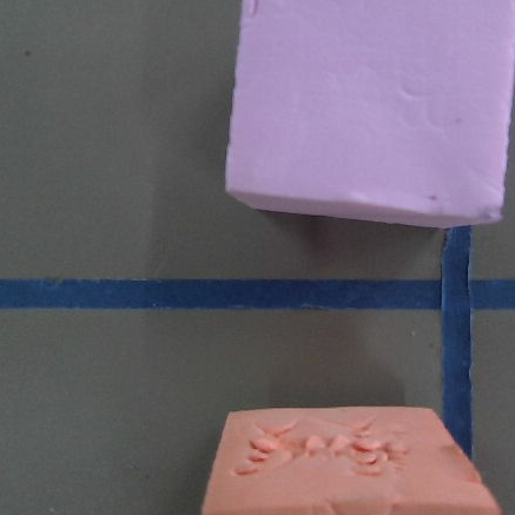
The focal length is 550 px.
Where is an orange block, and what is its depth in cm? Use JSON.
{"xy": [343, 461], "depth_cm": 12.5}
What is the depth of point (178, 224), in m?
0.184
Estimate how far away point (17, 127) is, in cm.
18.6
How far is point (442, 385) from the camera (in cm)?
18.2
